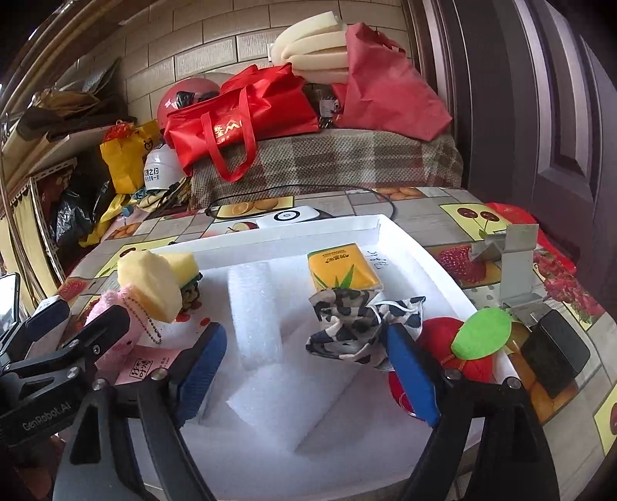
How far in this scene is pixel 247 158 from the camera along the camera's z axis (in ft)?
1.578

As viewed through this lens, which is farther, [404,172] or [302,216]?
[404,172]

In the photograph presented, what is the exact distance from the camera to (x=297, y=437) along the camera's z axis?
0.112 metres

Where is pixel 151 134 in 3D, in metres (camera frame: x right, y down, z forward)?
(-0.562, -0.463, 0.640)

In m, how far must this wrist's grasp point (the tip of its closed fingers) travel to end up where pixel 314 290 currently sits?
0.097

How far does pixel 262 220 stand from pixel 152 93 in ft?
2.970

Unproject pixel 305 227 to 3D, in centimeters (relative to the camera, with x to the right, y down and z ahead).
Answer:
(0.0, -3.8, 26.7)

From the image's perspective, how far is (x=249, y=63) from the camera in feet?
2.082

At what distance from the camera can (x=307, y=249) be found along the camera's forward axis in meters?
0.276

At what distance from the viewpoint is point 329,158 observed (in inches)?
20.97

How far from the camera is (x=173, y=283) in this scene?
163mm

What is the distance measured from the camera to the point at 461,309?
0.477ft

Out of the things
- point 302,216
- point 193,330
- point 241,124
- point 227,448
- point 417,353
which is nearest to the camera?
point 417,353

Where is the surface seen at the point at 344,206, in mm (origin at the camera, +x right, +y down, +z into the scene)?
(69, -97, 408)

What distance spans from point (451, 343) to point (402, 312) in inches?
1.41

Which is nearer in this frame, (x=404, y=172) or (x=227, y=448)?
(x=227, y=448)

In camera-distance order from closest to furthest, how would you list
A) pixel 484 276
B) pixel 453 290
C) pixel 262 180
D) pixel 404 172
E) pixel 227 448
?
pixel 227 448 → pixel 453 290 → pixel 484 276 → pixel 404 172 → pixel 262 180

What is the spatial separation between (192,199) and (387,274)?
57.2 centimetres

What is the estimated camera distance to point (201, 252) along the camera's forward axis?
260 millimetres

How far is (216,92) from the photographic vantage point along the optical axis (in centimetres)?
56.6

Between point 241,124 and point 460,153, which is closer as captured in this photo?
point 241,124

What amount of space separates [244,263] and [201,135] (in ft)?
1.381

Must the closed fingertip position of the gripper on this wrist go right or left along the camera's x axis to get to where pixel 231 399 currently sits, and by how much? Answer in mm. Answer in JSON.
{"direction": "left", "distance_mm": 50}

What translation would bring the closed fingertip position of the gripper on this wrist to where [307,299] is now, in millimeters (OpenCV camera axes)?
(0, -2, 88)

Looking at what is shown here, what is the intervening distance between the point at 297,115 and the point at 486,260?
19.93 inches

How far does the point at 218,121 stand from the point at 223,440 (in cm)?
60.8

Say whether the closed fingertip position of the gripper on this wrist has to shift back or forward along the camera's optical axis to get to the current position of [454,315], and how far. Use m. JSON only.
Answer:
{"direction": "forward", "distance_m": 0.025}
